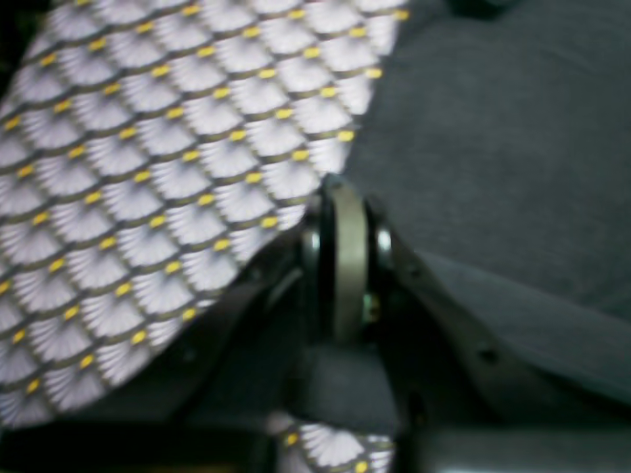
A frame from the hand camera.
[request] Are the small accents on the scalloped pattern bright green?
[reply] No, the small accents on the scalloped pattern are yellow.
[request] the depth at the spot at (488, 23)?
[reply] Depth: 8.3 inches.
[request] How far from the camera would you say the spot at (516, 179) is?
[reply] I'd say 7.7 inches.
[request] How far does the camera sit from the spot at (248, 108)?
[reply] It's roughly 8.3 inches from the lens.
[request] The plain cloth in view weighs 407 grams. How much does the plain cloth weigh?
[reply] The plain cloth weighs 407 grams.
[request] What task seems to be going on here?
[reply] The gripper seems to be handling or folding a piece of dark cloth.
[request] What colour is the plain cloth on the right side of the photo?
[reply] The plain cloth is dark grey.
